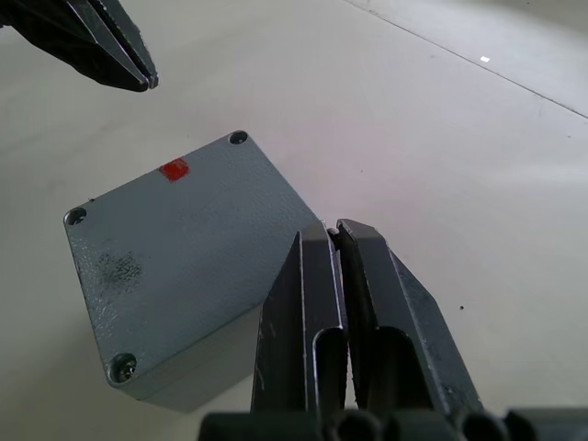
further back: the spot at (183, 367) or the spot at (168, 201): the spot at (168, 201)
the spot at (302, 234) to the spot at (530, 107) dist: 21.7 cm
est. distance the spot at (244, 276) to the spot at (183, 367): 3.2 cm
